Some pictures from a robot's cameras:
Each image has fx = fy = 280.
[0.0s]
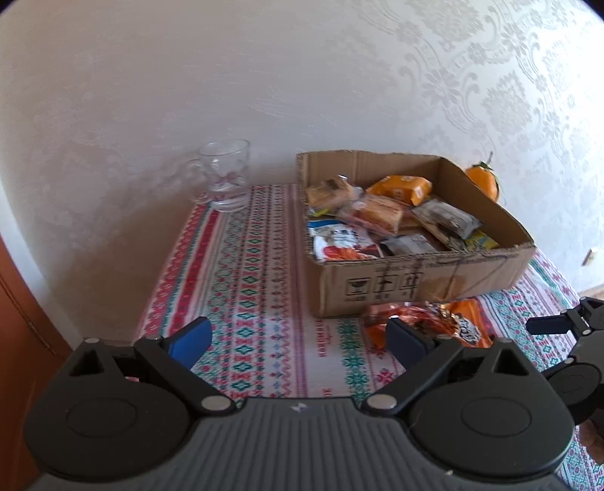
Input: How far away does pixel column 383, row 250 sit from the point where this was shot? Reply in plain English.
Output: Looking through the camera, pixel column 383, row 250 is about 12.1 inches away.
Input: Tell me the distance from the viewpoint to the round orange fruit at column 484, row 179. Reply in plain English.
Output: The distance from the camera to the round orange fruit at column 484, row 179 is 15.5 inches.
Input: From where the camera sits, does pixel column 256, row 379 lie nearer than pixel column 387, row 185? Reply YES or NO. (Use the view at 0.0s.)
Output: YES
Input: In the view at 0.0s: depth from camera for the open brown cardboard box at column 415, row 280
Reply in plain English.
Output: The scene depth at the open brown cardboard box at column 415, row 280 is 9.1 inches.
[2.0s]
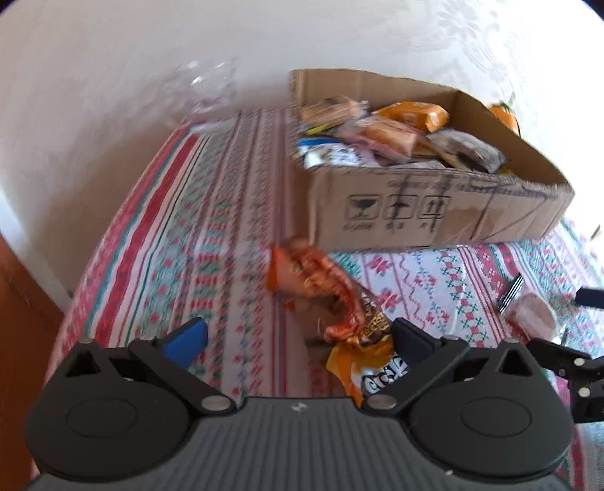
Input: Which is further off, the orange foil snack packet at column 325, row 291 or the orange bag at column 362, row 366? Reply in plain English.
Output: Between the orange foil snack packet at column 325, row 291 and the orange bag at column 362, row 366, the object deeper in the scene is the orange foil snack packet.
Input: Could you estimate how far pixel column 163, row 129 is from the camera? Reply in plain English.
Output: Pixel column 163, row 129 lies at roughly 15.4 inches from the camera.
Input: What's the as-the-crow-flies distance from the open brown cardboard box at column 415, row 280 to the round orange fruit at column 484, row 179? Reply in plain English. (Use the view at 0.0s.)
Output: The Euclidean distance from the open brown cardboard box at column 415, row 280 to the round orange fruit at column 484, row 179 measures 12.2 inches.
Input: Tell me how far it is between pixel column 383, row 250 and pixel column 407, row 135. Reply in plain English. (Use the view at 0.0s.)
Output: Going straight from pixel column 383, row 250 to pixel column 407, row 135 covers 10.4 inches.
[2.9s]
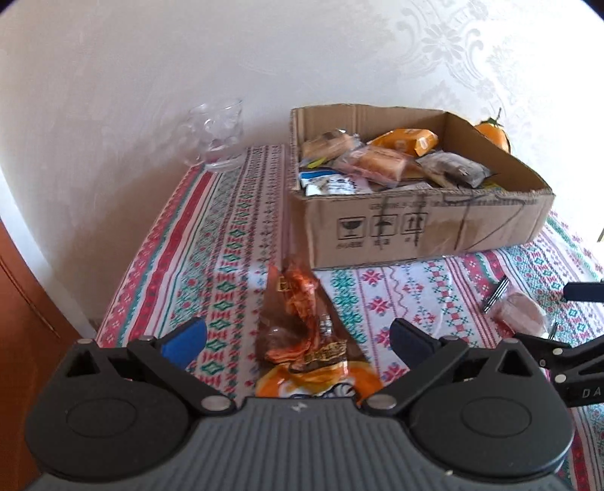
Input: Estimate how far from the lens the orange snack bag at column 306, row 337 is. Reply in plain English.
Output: Relative to the camera, the orange snack bag at column 306, row 337 sits at a depth of 5.5 inches.
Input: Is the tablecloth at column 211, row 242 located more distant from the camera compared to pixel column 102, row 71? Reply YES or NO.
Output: NO
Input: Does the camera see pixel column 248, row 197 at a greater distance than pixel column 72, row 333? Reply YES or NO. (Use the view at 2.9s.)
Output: NO
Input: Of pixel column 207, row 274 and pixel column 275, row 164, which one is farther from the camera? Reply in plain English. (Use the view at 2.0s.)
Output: Of pixel column 275, row 164 and pixel column 207, row 274, the more remote from the camera is pixel column 275, row 164.
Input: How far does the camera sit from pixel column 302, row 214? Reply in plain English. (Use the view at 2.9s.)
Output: Along the camera's viewing axis, pixel column 302, row 214 is 7.5 inches out.
